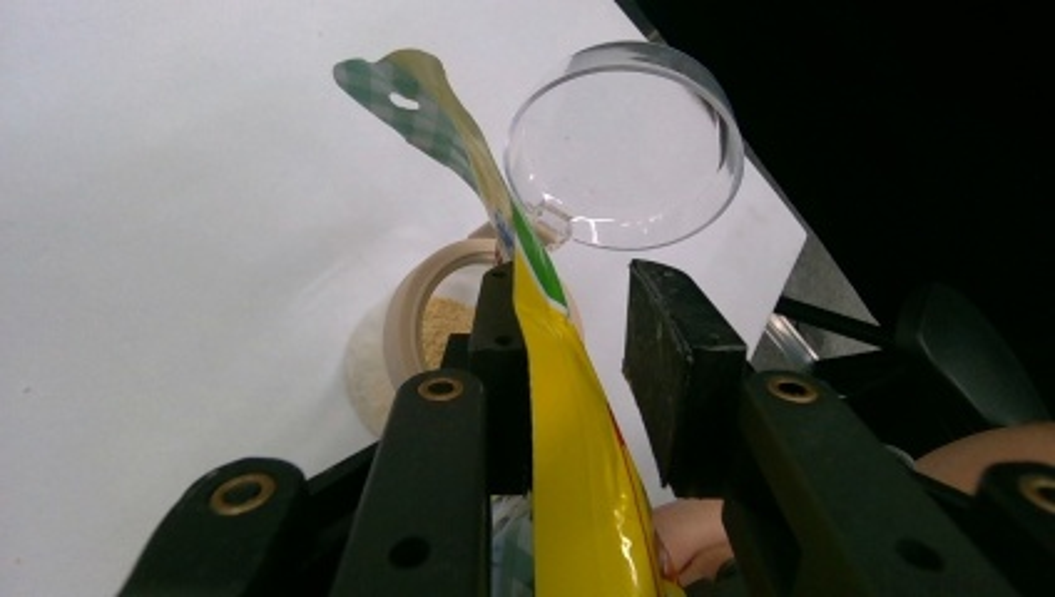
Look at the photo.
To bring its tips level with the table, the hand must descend 7.2 inches.
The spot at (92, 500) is 0.0 inches above the table.
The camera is 10.7 inches above the table.
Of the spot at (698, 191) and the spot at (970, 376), the spot at (970, 376) is lower.
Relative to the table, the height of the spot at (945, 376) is 3.6 inches.
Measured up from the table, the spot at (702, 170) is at 6.2 inches.
